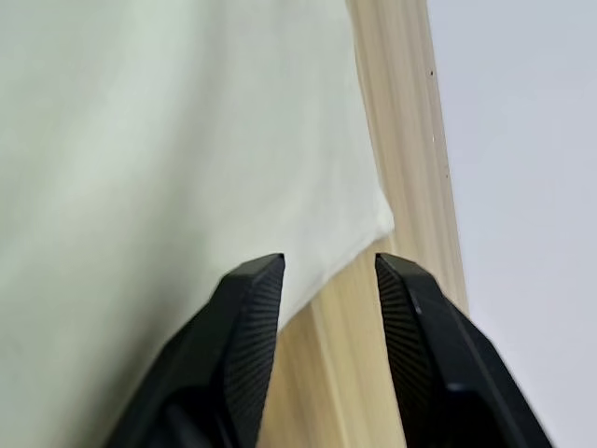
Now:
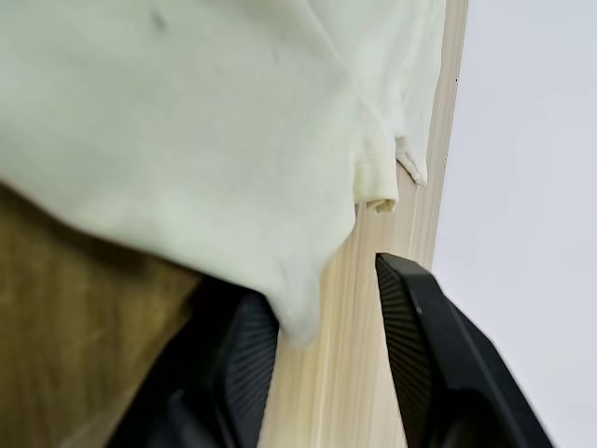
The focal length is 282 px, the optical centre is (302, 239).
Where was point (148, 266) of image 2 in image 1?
moved
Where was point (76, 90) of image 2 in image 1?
out of view
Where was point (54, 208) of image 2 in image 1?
out of view
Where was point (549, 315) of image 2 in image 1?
out of view
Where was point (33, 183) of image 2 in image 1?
out of view
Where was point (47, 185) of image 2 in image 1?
out of view
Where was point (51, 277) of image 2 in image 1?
out of view
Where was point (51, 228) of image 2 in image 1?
out of view
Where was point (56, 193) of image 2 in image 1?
out of view
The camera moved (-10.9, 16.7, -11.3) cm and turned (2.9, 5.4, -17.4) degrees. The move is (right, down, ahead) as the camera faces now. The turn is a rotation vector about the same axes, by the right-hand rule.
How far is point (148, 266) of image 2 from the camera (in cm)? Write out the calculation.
Same point in image 1: it moved, so can't triangulate
Depth by eye ≈ 6.9 cm
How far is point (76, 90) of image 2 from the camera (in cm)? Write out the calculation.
Same point in image 1: out of view, so can't triangulate
Depth by eye ≈ 6.1 cm
